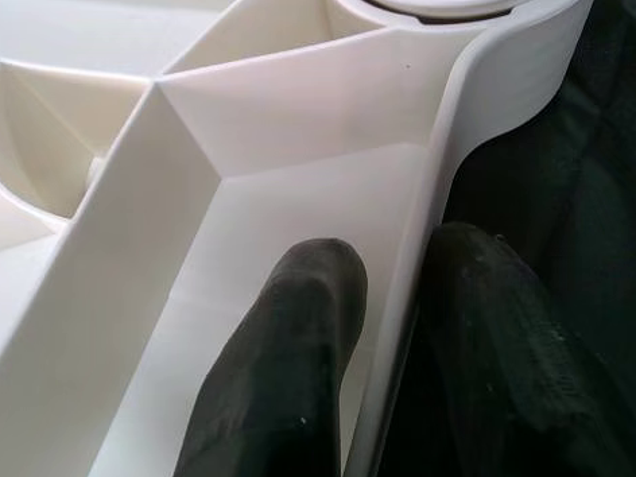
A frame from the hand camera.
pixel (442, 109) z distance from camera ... 4 inches
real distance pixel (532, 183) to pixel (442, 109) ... 1 inch
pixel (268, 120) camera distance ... 5 inches
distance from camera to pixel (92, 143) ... 5 inches
